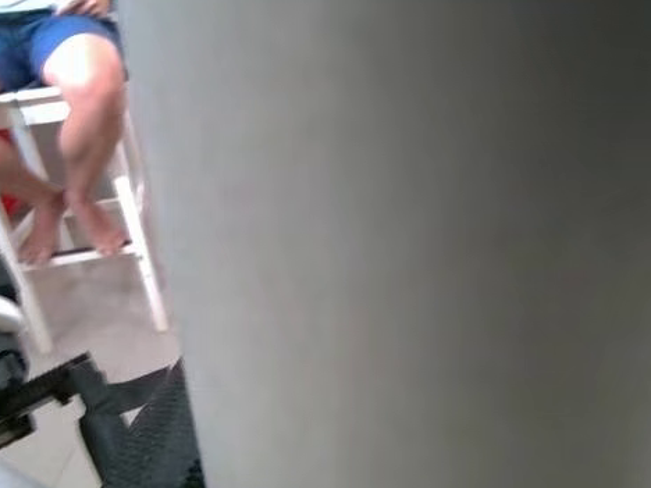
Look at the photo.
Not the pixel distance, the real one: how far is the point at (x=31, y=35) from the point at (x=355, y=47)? 1397 millimetres
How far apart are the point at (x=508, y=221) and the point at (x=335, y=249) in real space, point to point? 14 millimetres
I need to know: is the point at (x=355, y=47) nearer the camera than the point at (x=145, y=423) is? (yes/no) Yes
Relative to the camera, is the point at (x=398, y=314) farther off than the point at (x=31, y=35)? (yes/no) No
